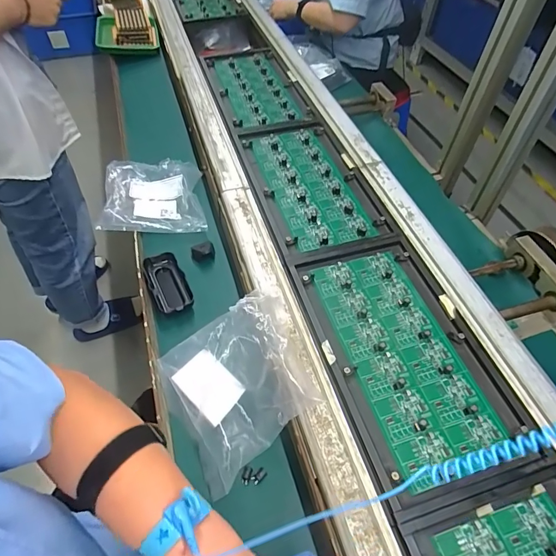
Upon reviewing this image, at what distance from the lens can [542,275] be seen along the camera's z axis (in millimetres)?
657

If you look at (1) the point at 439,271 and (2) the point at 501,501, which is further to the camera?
(1) the point at 439,271

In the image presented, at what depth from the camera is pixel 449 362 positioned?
0.49m

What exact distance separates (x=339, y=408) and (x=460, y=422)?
13.5cm

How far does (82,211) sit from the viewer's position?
100.9 centimetres

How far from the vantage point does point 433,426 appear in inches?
17.68

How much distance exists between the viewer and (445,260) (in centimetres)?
57.9

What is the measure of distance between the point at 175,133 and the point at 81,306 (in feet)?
1.97

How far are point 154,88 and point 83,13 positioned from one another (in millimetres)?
1655

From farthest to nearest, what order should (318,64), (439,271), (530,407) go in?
(318,64) → (439,271) → (530,407)

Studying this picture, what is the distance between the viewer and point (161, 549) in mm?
298

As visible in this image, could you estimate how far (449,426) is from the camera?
1.478ft

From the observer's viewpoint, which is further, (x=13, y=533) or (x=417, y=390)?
(x=417, y=390)

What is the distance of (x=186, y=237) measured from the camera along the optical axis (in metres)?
0.67

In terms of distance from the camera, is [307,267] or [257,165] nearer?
[307,267]

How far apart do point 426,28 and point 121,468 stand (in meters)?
2.49

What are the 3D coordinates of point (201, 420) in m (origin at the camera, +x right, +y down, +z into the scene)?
(-0.091, 0.168, 0.472)

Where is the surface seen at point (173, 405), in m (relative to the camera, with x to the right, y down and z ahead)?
(-0.133, 0.162, 0.505)

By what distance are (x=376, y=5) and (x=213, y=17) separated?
46.3cm

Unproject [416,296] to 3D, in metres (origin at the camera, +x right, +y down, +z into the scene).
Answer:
(0.191, 0.025, 0.554)

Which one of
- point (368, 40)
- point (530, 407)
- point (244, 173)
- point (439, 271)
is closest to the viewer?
point (530, 407)

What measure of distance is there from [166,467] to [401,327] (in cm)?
33.0

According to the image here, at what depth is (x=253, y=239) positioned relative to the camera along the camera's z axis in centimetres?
59.4
